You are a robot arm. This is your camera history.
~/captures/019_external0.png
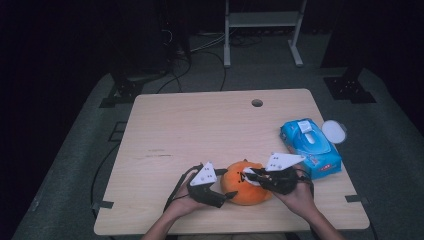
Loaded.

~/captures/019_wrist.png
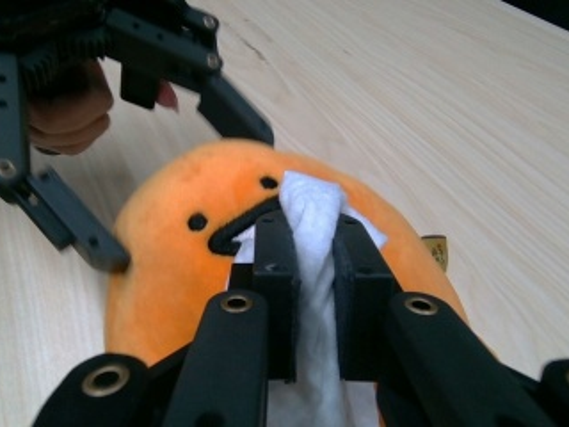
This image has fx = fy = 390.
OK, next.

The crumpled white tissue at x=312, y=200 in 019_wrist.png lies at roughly 109 millimetres from the camera.
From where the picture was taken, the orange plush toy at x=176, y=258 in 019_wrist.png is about 126 millimetres away.
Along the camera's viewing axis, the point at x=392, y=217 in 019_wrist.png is 136 millimetres out.
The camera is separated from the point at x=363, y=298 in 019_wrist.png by 73 millimetres.
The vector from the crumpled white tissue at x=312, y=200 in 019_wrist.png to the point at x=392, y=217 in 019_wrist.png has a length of 40 millimetres.
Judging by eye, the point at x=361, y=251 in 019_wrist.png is 83 millimetres from the camera.
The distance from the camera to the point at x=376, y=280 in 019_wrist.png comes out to 73 millimetres.
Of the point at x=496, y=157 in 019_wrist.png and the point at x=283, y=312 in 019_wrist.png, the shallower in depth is the point at x=283, y=312 in 019_wrist.png.
